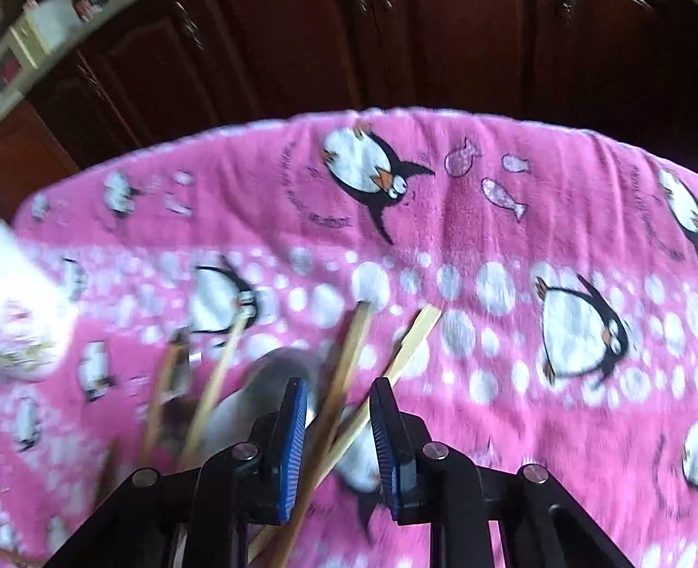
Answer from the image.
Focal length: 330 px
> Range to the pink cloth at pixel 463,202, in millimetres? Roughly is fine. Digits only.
150
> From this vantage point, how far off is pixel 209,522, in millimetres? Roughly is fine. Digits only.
49
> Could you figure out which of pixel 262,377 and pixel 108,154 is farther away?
pixel 108,154
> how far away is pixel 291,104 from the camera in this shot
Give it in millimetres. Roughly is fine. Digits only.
769
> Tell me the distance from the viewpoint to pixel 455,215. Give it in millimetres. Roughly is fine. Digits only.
152
